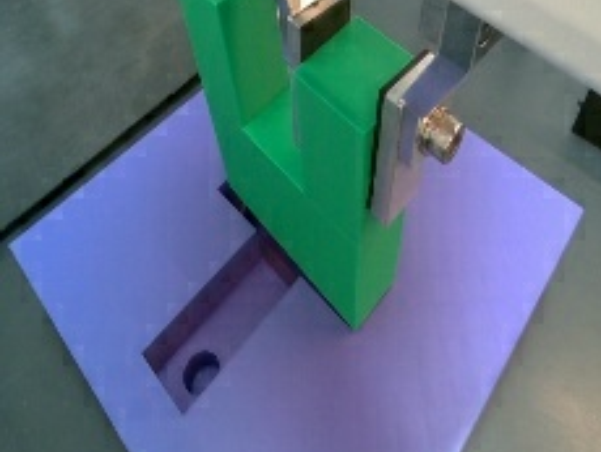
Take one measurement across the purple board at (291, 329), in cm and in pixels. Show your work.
Actual size: about 23.9 cm
Edges: (58, 209), (474, 423)
Size in the image = sqrt((474 - 58)^2 + (423 - 209)^2) = 468 px
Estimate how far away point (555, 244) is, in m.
0.220
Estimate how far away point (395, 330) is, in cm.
19.9
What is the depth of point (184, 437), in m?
0.177
